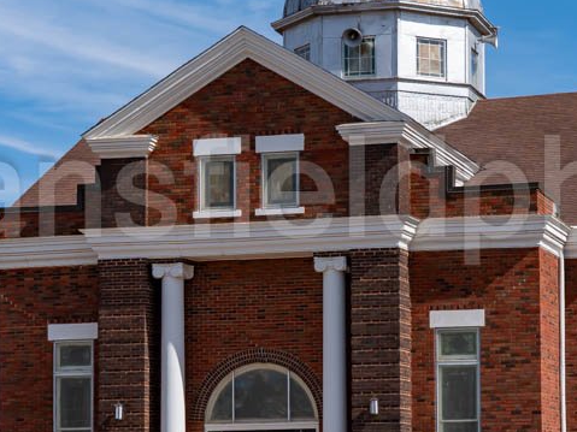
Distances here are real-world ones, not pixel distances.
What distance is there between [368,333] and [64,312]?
6.36m

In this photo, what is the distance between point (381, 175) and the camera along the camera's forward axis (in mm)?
29610

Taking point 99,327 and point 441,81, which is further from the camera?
point 441,81

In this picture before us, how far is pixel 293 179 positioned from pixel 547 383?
18.7 feet

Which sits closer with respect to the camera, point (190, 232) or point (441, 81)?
point (190, 232)

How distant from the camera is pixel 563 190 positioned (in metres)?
32.6

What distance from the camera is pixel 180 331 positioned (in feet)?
100

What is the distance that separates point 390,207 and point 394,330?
2115mm

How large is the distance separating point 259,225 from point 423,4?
31.6ft

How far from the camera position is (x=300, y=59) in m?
30.6

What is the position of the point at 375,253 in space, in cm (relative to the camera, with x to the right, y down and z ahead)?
(148, 64, 2937)

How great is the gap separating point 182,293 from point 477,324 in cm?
527

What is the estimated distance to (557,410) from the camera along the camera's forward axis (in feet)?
99.3

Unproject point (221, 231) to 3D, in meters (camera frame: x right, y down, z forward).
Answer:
(-1.17, 0.27, 30.27)

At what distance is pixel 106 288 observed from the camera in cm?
3082

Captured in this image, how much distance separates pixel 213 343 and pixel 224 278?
3.85 ft

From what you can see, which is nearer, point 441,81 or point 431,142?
point 431,142

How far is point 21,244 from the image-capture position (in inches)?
1280

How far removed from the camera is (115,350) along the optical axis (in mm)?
30673

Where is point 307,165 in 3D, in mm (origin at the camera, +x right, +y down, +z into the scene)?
(339, -887, 30275)

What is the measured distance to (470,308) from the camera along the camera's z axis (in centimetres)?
2976
